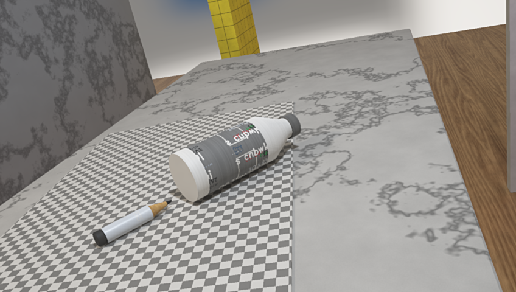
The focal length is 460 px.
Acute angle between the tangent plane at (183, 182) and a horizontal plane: 90°
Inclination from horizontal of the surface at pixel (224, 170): 88°
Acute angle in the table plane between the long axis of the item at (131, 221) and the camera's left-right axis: 40°
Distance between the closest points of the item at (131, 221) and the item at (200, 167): 1.7 cm
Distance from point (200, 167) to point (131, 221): 8.7 cm
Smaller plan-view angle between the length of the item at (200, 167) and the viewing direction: 56°
